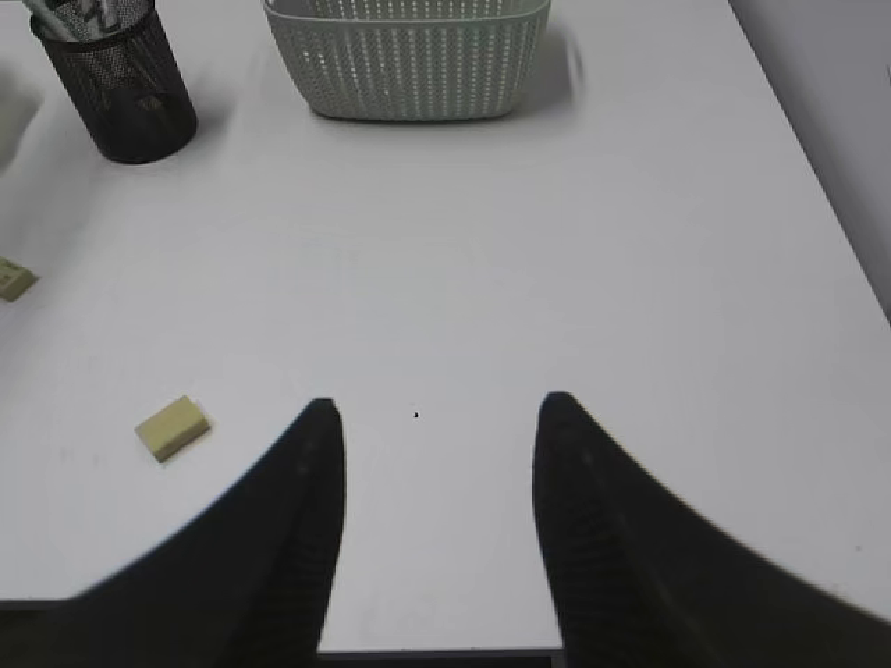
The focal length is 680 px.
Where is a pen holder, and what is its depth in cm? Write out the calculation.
Position in the image: (119, 82)
Edge pixels: (65, 90), (171, 50)
Size in pixels = sqrt((171 - 65)^2 + (90 - 50)^2) = 113 px
True size ≈ 7.2 cm
Distance from the camera = focal length * true size / size in pixels = 680 * 7.2 / 113 = 43.3 cm
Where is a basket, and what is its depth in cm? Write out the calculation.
Position in the image: (403, 57)
Edge pixels: (284, 61), (532, 61)
Size in pixels = 532 - 284 = 248 px
True size ≈ 16.9 cm
Distance from the camera = focal length * true size / size in pixels = 680 * 16.9 / 248 = 46.3 cm
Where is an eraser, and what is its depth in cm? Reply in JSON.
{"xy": [173, 427], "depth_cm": 34.7}
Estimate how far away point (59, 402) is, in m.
0.370
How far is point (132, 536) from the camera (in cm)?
32.4
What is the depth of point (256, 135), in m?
0.501
